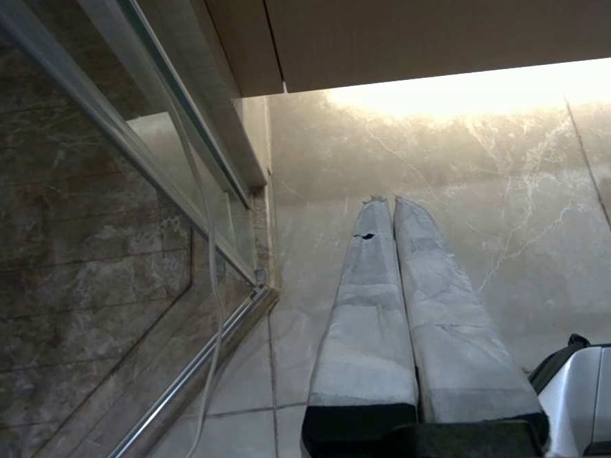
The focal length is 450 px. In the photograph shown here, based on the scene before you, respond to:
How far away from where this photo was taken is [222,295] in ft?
2.20

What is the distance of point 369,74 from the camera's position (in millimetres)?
576

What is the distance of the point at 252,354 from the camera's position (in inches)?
26.16

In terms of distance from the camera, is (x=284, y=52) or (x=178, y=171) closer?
(x=178, y=171)

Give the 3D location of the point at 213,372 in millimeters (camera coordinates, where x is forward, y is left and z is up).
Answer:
(635, 130, -205)

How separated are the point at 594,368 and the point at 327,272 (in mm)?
406

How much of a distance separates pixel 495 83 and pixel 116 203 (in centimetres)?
71.8

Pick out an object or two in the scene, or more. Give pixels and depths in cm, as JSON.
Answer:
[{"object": "floor", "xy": [503, 209], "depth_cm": 72.6}]

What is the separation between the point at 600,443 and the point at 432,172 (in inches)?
19.38

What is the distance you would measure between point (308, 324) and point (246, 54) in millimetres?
392

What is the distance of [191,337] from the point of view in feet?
2.15

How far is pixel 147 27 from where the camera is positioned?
373 mm

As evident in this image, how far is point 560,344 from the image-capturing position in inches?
24.93

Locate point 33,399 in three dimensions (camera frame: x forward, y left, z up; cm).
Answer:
(64.6, 37.6, -23.8)

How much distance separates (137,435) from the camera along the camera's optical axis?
610 mm

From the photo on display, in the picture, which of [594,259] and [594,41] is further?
[594,259]

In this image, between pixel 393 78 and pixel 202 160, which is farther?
pixel 393 78

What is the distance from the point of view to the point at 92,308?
0.69m
